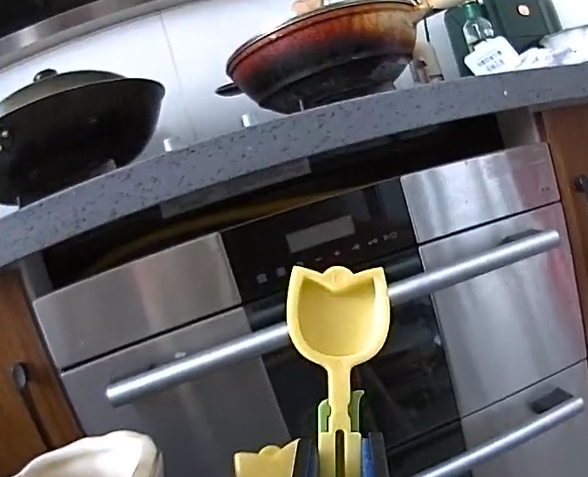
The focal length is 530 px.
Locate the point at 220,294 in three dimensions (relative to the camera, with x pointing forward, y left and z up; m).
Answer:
(0.507, 0.072, -0.054)

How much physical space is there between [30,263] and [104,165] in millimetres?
267

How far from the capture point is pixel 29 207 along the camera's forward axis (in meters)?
0.443

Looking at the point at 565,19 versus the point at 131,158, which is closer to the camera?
the point at 131,158

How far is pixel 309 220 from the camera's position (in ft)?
1.723

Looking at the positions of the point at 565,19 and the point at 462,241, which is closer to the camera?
the point at 462,241

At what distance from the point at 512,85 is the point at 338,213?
24.5 centimetres

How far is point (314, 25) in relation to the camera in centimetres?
69.9

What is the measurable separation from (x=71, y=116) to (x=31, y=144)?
0.065 meters

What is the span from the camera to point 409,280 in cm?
50.2

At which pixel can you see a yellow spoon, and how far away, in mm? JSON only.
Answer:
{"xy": [338, 318], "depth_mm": 124}

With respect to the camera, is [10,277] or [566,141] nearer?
[10,277]

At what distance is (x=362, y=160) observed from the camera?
25.92 inches

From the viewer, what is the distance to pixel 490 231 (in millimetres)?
560

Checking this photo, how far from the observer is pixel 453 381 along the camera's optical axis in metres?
0.559

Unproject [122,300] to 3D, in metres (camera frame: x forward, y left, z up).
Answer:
(0.489, 0.167, -0.056)

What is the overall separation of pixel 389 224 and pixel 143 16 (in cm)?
80.7

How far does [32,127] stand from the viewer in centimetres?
63.1
